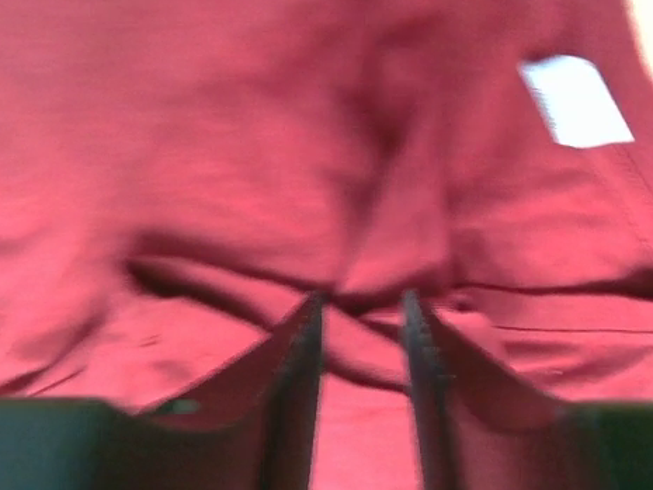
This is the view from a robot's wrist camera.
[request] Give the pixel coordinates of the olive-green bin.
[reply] No olive-green bin in view, so I can't say.
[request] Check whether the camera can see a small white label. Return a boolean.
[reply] True
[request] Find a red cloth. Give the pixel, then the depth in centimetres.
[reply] (249, 136), 14.4 cm
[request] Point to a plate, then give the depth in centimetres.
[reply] I'd need a view that shows the plate, and this one doesn't.
